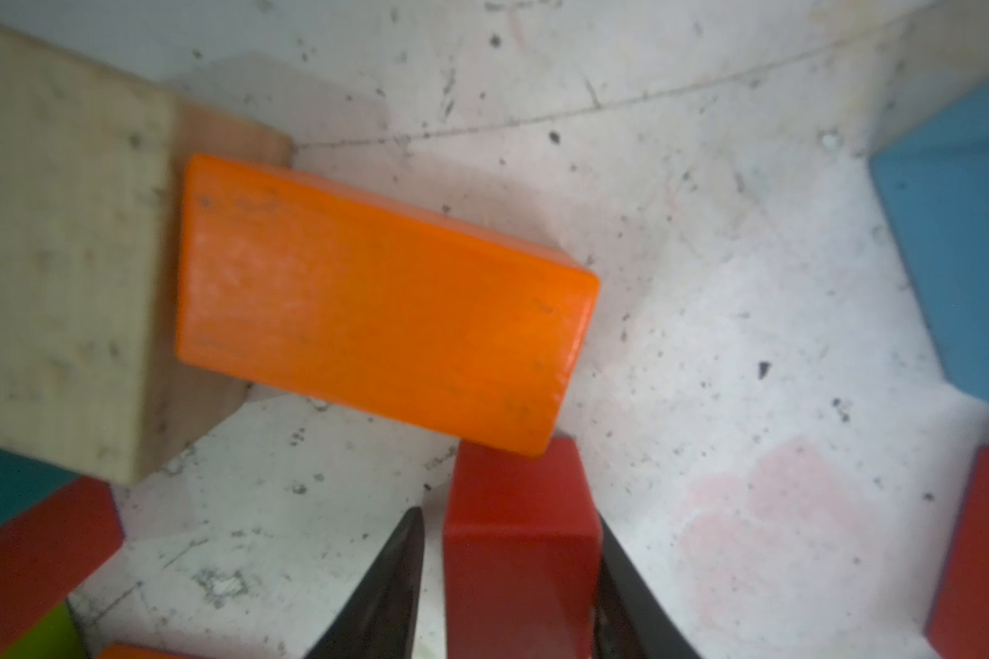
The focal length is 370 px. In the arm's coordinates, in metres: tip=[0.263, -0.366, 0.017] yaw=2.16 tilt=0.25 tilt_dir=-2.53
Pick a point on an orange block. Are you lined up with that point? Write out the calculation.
Orange block: pixel (379, 305)
Spot straight below the gripper: (502, 529)
Gap right in the image ~ -0.016 m
Gap up in the image ~ 0.060 m
Image right, in the arm's axes = (cos(yaw), sin(yaw)) = (cos(2.16), sin(2.16)) = (-0.556, 0.831)
Image up, in the arm's axes = (-sin(yaw), cos(yaw)) = (-0.831, -0.556)
Move = gap right * image right + gap up * image up = -0.016 * (-0.556, 0.831) + 0.060 * (-0.831, -0.556) = (-0.041, -0.047) m
New position = tip + move = (0.263, -0.366) + (-0.041, -0.047) = (0.222, -0.413) m
Length of the move = sqrt((-0.041)**2 + (-0.047)**2) = 0.062 m
Lined up (within 0.02 m)? 0.062 >= 0.02, so no
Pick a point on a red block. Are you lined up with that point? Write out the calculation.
Red block: pixel (519, 546)
Spot straight below the gripper: (502, 529)
Gap right in the image ~ 0.003 m
Gap up in the image ~ 0.019 m (measured parallel to the ground, though from here the point appears below the landing spot)
Image right, in the arm's axes = (cos(yaw), sin(yaw)) = (cos(2.16), sin(2.16)) = (-0.556, 0.831)
Image up, in the arm's axes = (-sin(yaw), cos(yaw)) = (-0.831, -0.556)
Move = gap right * image right + gap up * image up = 0.003 * (-0.556, 0.831) + 0.019 * (-0.831, -0.556) = (-0.017, -0.008) m
New position = tip + move = (0.263, -0.366) + (-0.017, -0.008) = (0.246, -0.374) m
Length of the move = sqrt((-0.017)**2 + (-0.008)**2) = 0.019 m
Lined up (within 0.02 m)? 0.019 < 0.02, so yes
